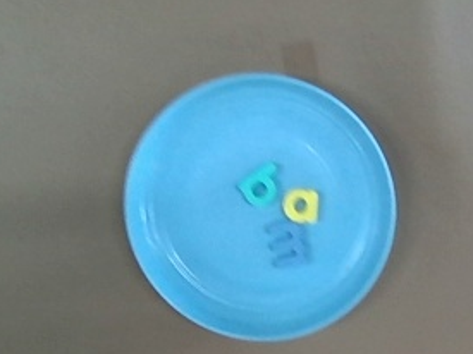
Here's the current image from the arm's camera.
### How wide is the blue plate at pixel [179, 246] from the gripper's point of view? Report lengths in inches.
7.9 inches

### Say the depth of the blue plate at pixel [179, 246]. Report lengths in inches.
20.1 inches

